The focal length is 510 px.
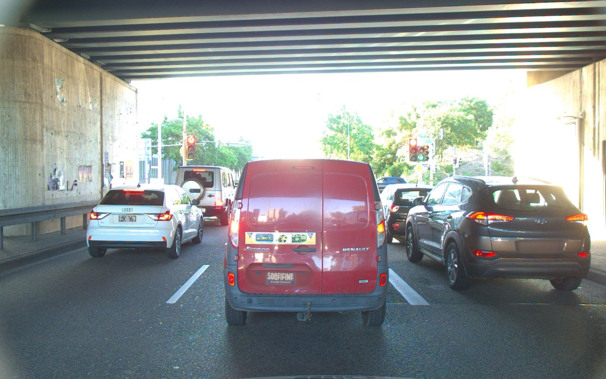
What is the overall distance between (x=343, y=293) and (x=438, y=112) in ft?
221

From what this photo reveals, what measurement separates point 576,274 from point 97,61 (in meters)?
15.1

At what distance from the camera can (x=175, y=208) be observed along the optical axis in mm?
10159

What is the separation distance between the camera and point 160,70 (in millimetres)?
18585

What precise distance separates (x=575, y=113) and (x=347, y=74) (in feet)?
25.3

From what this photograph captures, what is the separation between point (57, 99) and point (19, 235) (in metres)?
3.52

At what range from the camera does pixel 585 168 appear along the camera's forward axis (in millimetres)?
15200

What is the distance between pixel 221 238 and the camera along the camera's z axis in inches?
539

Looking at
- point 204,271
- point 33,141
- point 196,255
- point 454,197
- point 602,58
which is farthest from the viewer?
point 602,58

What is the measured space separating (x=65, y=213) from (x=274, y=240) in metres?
8.62

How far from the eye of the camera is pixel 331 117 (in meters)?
72.9

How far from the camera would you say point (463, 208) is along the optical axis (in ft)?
25.5

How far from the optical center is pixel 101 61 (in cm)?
1662

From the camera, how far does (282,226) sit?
16.5 feet

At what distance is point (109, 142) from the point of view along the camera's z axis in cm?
1691

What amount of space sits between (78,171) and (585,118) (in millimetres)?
14923

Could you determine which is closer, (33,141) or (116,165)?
(33,141)

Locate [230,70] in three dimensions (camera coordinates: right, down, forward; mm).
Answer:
(-2757, -3948, 18177)

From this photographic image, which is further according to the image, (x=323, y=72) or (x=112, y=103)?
(x=323, y=72)

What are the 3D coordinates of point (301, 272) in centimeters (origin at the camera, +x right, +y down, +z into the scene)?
(-6, 81, 502)

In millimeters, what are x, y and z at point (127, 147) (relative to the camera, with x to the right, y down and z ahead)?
(-6656, -1371, 18752)

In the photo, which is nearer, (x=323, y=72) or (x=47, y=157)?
(x=47, y=157)

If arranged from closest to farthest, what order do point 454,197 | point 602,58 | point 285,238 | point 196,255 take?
point 285,238
point 454,197
point 196,255
point 602,58
